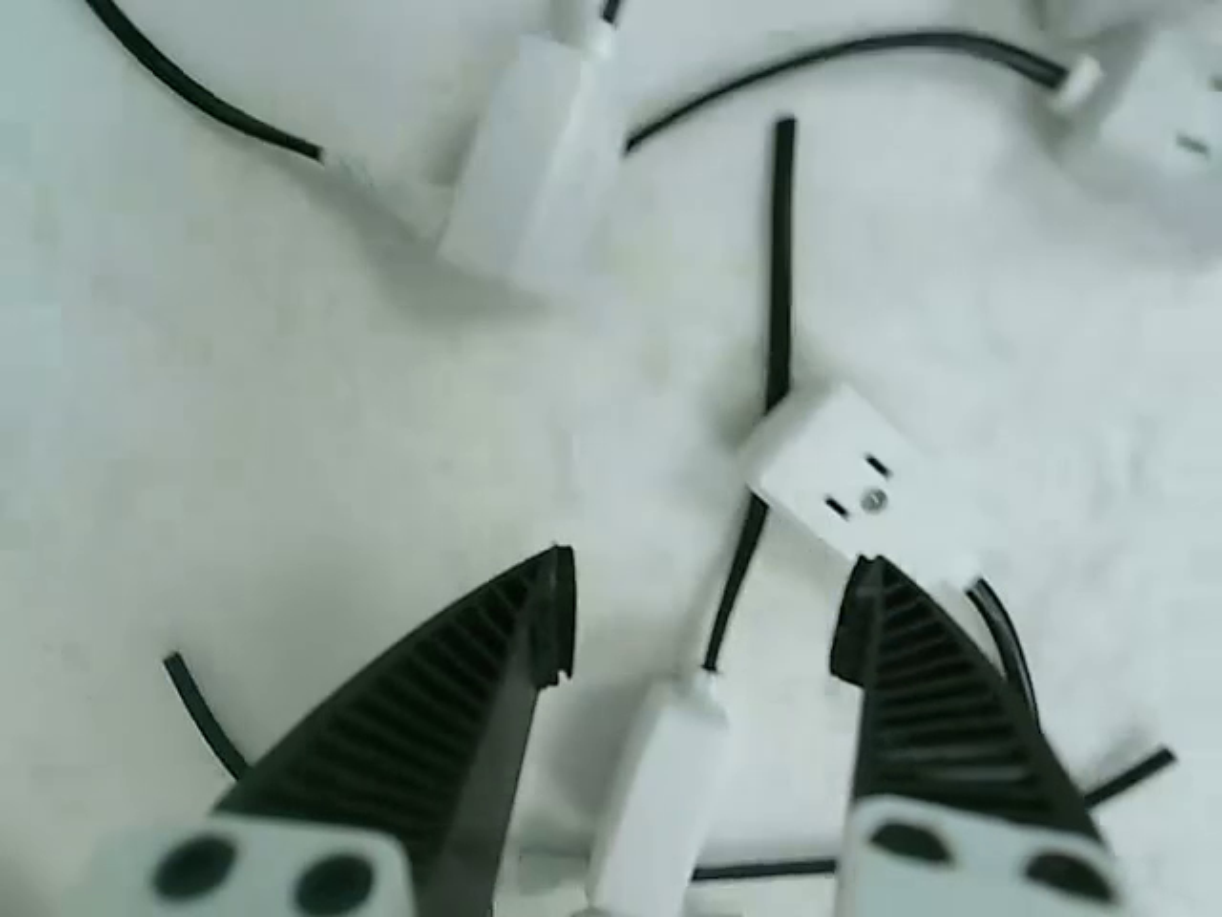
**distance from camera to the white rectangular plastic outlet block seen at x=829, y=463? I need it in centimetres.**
17.8 centimeters

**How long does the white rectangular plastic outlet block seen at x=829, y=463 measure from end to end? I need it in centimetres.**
5.4 centimeters

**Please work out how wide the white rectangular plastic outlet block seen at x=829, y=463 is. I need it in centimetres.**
2.7 centimeters

